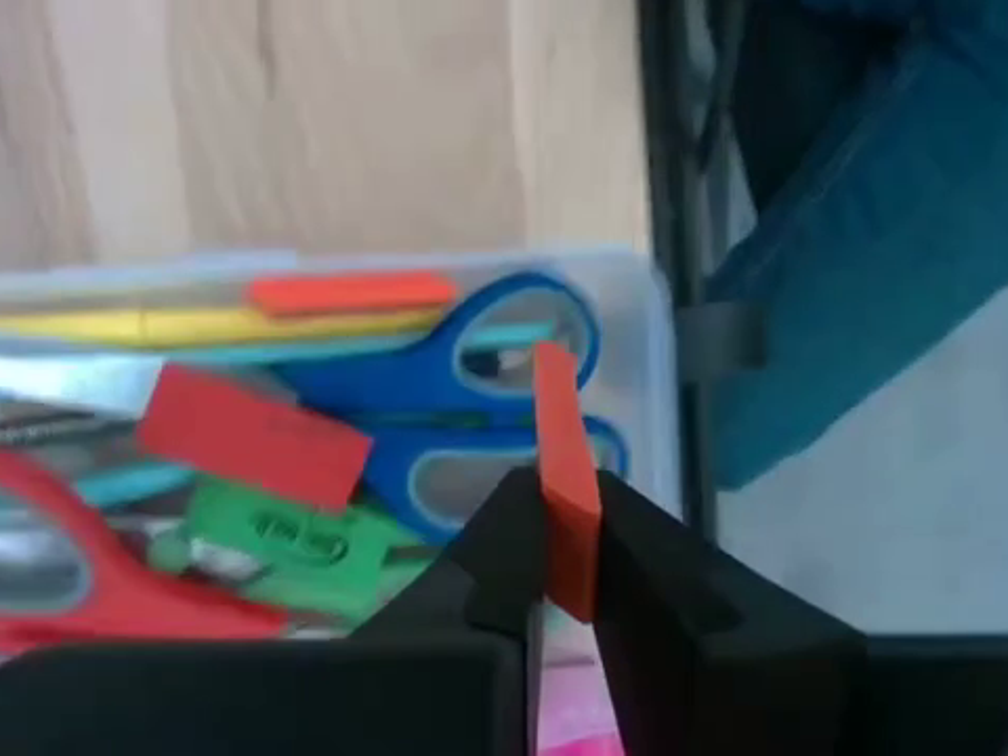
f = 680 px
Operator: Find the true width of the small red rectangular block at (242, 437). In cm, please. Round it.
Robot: 2 cm wide.
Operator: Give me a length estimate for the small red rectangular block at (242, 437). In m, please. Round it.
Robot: close to 0.05 m
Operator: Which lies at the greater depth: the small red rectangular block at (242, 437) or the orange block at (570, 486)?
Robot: The small red rectangular block is the farther one.
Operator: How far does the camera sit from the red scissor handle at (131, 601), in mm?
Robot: Looks like 153 mm.
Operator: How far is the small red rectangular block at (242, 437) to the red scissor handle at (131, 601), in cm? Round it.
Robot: Looks like 4 cm.
